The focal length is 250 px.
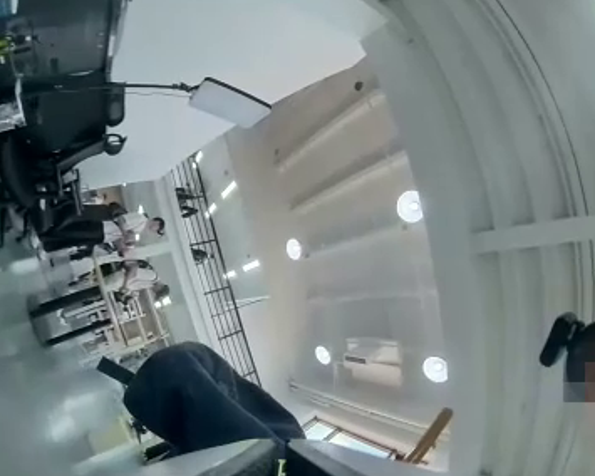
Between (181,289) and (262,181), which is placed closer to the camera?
(181,289)

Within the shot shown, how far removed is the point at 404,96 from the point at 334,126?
481.2cm

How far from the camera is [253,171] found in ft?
24.131

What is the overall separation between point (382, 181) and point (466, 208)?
13.877 feet

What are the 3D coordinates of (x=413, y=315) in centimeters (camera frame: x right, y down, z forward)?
(243.8, 151.4, 489.2)

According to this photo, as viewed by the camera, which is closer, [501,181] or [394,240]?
[501,181]

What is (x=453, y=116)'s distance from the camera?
58.97 inches

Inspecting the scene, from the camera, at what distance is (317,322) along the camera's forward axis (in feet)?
23.103

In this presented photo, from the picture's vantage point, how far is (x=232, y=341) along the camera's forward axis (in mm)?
6172

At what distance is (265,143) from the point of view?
24.968 ft

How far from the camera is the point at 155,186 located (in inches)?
228.40

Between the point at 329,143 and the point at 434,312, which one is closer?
the point at 434,312

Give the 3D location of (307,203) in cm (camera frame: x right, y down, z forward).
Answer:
(27.4, -94.0, 713.6)

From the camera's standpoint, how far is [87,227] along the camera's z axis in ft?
8.311

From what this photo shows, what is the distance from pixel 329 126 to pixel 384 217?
253.0 centimetres

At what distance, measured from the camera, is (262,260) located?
710.3cm

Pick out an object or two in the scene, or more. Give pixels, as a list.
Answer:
- fabric (206,399)

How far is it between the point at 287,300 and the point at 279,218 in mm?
2411
